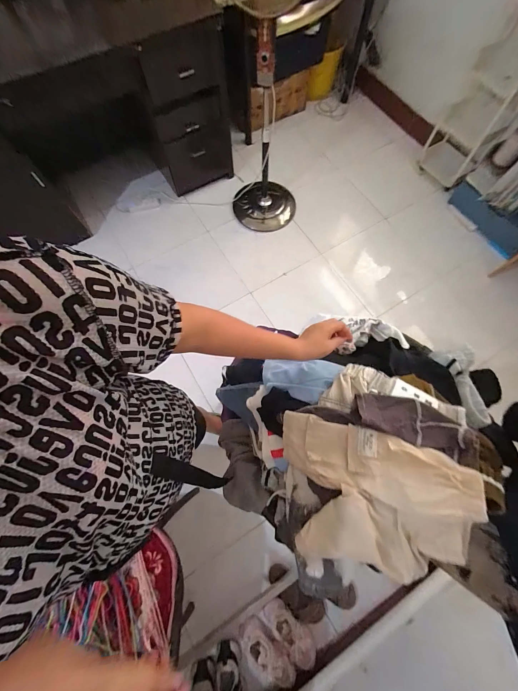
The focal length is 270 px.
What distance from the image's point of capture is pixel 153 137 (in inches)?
50.72

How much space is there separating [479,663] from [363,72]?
2741 millimetres

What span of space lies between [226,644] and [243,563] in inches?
9.71

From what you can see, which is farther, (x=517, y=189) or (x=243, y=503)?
(x=517, y=189)

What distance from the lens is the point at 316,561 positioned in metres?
0.52

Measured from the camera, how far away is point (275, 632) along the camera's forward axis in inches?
39.62

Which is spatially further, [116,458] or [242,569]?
[242,569]

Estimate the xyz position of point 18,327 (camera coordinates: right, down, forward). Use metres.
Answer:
(-0.159, -0.012, 0.180)

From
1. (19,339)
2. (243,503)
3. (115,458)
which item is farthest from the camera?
(243,503)

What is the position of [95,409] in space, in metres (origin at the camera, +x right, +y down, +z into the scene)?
(-0.142, 0.056, 0.237)

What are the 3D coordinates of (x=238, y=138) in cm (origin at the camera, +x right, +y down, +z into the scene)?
(-13.3, -136.6, 179.6)

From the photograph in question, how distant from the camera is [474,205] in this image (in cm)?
151.9

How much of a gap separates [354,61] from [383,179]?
0.72m

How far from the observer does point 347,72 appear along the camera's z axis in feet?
5.54

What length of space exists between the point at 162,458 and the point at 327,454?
0.31 m

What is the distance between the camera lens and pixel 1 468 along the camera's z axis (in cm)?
18.3

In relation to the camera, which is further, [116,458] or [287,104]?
[287,104]

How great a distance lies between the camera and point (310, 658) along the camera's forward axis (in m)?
0.97

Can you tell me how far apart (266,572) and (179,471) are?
0.97 meters

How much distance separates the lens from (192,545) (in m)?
1.13

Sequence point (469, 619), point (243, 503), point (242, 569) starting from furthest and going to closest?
point (242, 569) > point (469, 619) > point (243, 503)

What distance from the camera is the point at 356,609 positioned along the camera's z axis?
3.551 ft

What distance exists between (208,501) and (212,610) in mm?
395
